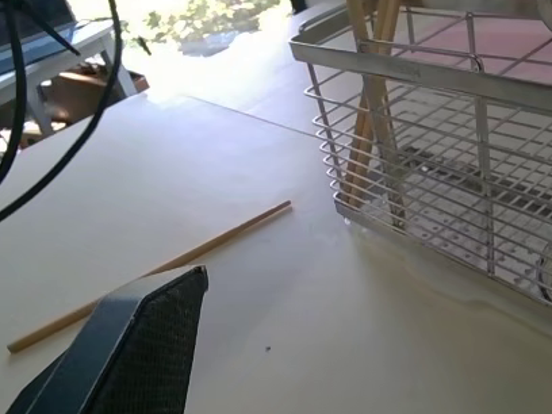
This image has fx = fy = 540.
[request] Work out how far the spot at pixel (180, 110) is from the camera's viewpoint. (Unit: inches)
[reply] About 29 in from the camera.
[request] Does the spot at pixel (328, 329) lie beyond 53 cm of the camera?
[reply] no
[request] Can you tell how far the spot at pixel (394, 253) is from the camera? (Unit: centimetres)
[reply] Roughly 35 cm from the viewpoint.
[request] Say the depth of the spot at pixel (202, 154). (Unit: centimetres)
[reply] Estimated at 58 cm.
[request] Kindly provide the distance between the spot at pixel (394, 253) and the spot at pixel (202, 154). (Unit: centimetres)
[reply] roughly 29 cm
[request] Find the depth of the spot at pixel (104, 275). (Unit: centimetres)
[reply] I'd say 44 cm.
